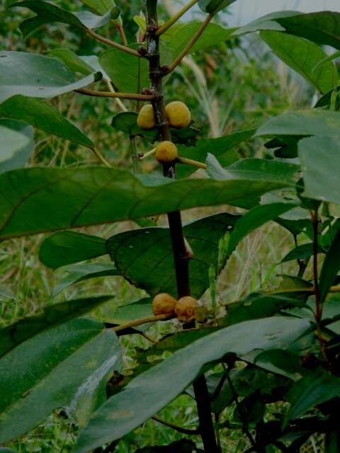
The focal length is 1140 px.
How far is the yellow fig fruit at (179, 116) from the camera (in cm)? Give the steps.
Opposite edges: (177, 101), (177, 127)
Actual span ~ 2.0 cm
Span in pixels = 127 - 101 = 26 px
Depth = focal length * actual span / span in pixels = 1140 * 2.0 / 26 = 87.7 cm
